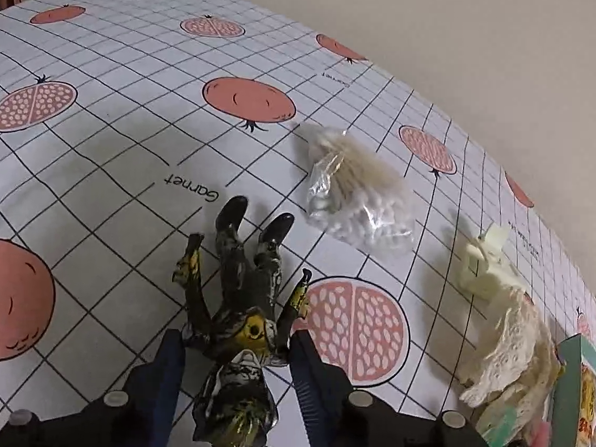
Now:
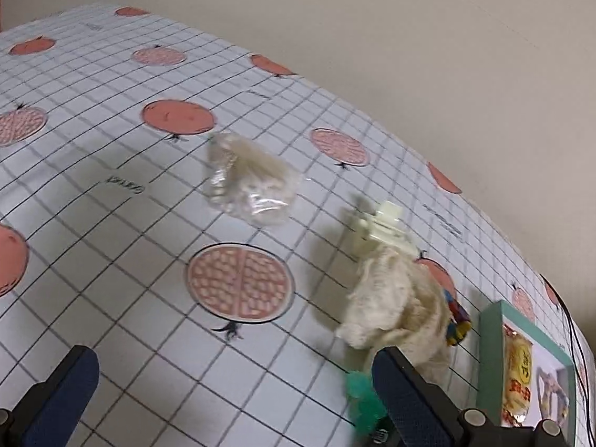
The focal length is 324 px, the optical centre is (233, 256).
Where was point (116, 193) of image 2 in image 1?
[180, 200]
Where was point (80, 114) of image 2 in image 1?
[121, 90]
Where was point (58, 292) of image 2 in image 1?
[103, 353]
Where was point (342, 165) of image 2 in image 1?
[435, 172]
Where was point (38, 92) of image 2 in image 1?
[64, 63]
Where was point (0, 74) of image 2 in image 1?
[18, 44]
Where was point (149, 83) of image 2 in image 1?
[205, 56]
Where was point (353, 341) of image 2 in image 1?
[475, 401]
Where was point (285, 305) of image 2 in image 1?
[401, 358]
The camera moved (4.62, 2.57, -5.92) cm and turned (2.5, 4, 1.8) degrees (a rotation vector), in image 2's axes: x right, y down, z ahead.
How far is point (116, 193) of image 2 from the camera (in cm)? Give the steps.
Same point in image 1: (180, 200)
Lens distortion: too large to triangulate
Depth by eye: about 22.5 cm
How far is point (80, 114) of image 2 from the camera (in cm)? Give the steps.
Same point in image 1: (121, 90)
Lens distortion: too large to triangulate
Depth by eye: about 26.3 cm
